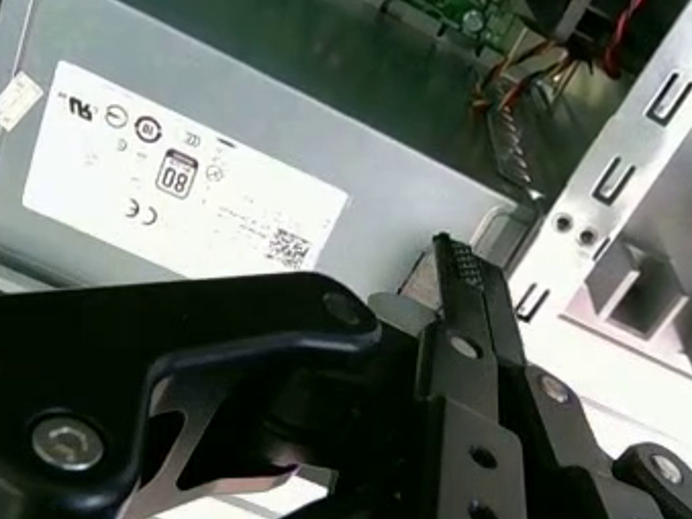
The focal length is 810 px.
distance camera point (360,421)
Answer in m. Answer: It's 0.110 m away.
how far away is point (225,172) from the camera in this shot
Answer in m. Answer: 0.212 m or so.
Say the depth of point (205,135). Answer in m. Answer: 0.209 m.
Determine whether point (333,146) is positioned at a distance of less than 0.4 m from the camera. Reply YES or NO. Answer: YES
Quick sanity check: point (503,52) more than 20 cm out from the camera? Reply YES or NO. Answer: YES
